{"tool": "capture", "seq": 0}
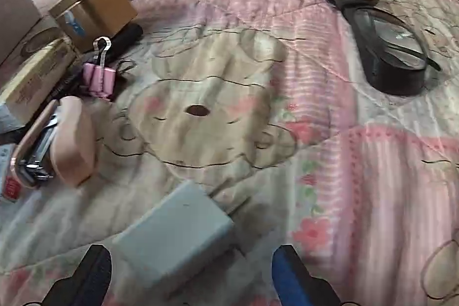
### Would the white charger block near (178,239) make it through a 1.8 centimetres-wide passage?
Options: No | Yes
No

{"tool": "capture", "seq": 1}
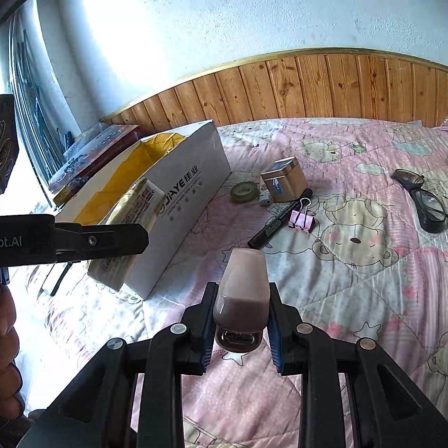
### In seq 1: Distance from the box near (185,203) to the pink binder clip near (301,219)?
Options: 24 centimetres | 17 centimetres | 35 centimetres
17 centimetres

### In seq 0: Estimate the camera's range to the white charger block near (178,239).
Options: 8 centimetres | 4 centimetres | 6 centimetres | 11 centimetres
11 centimetres

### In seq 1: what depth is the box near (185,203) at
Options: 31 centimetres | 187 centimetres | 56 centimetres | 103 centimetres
31 centimetres

